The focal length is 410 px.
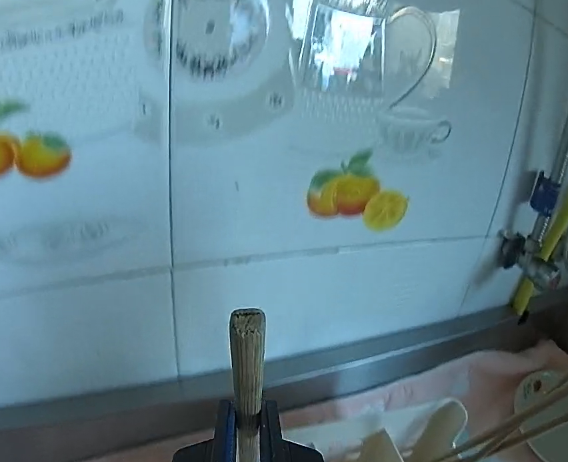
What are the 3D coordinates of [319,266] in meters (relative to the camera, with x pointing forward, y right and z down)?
(0.337, 0.029, 0.029)

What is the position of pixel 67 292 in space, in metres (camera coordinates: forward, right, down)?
(0.253, -0.149, 0.038)

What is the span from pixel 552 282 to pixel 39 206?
0.482 meters

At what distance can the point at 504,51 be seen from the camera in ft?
1.042

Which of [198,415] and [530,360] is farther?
[530,360]

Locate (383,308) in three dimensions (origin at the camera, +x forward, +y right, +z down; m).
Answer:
(0.396, 0.100, 0.075)

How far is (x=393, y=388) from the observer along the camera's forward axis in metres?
0.409

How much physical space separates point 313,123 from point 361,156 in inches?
1.97

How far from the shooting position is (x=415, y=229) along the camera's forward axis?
14.37 inches

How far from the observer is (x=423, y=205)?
1.165ft

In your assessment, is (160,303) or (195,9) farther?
(160,303)

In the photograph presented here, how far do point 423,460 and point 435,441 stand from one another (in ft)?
0.078

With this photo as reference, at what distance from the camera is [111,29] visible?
0.655 ft

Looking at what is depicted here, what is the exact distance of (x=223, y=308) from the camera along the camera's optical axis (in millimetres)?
316

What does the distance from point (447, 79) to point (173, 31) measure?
0.216 m

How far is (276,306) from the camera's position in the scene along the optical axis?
0.337 metres

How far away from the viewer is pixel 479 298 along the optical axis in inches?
18.29

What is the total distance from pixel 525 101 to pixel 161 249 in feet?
1.218

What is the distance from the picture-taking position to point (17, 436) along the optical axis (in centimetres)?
25.1

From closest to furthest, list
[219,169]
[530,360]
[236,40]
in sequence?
[236,40], [219,169], [530,360]

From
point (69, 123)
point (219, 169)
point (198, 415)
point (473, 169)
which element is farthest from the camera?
point (473, 169)

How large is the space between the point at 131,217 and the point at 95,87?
0.291ft

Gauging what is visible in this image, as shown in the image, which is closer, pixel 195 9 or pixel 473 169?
pixel 195 9
